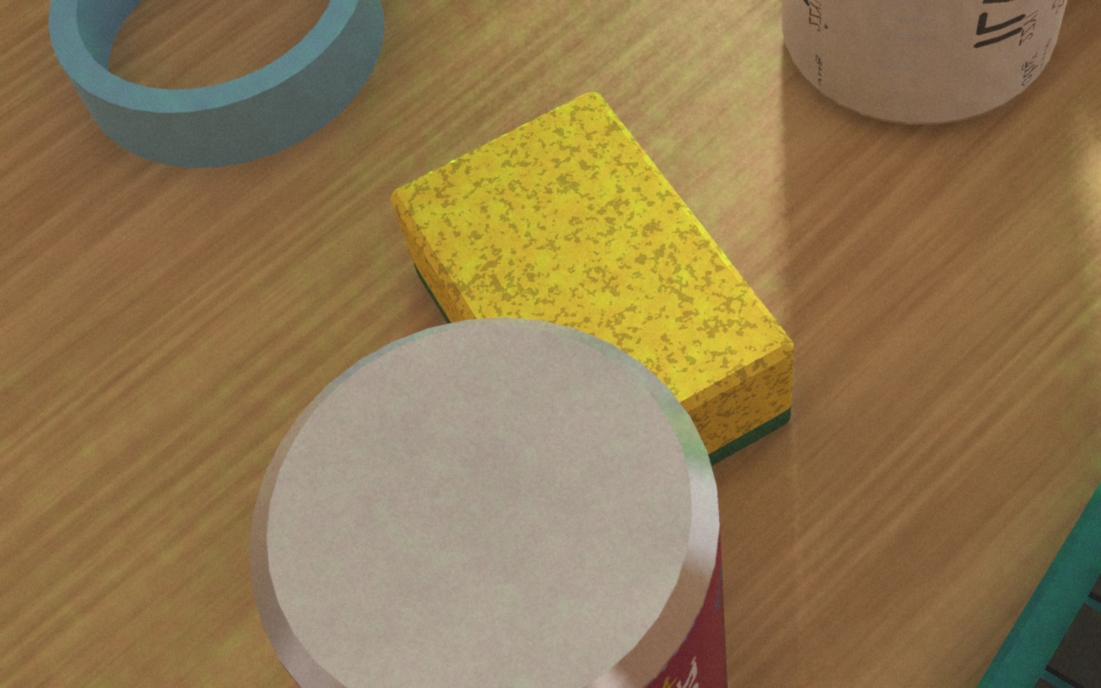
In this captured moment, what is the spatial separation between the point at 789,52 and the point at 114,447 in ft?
0.681

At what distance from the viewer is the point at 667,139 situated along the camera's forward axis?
0.395 metres

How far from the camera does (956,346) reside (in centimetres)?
35.2

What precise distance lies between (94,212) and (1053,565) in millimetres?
267

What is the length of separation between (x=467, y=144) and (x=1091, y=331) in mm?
170

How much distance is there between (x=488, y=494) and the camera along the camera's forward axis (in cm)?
22.4

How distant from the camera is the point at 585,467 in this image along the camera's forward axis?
0.225 meters

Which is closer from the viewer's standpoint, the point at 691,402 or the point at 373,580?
the point at 373,580

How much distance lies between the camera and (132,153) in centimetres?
41.5

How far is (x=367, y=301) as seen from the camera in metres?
0.379

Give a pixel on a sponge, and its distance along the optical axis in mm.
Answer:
(601, 264), 334 mm

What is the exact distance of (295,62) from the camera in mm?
393

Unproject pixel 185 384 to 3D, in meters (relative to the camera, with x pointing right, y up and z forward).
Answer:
(-0.094, -0.010, 0.373)

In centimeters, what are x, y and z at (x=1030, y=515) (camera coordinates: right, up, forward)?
(10.8, -3.9, 32.8)

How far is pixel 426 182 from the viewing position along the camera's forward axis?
1.156 feet

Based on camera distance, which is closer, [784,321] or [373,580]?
[373,580]

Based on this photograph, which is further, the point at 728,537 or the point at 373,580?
the point at 728,537

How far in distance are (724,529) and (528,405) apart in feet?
0.384
